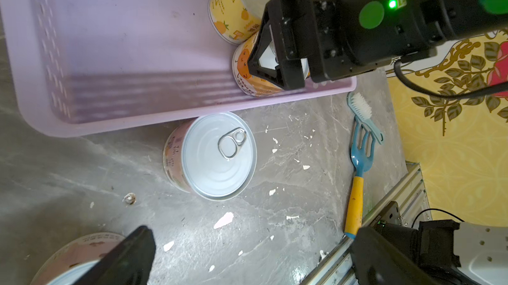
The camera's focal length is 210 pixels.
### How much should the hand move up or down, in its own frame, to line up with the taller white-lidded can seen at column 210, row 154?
22 mm down.

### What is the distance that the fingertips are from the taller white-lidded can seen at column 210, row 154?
About 100 mm.

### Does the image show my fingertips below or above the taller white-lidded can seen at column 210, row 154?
Below.

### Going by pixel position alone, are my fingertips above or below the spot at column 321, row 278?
Above.

